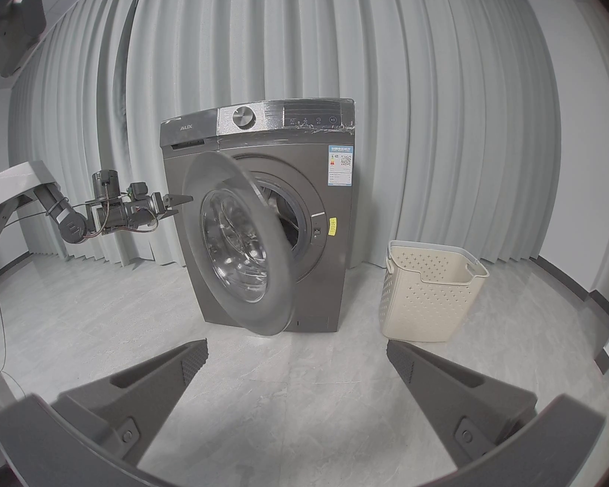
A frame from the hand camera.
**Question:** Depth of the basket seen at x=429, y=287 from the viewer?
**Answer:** About 603 millimeters

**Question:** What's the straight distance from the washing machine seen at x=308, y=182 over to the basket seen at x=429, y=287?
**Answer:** About 541 millimeters

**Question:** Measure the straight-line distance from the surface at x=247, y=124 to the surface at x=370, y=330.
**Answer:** About 898 millimeters

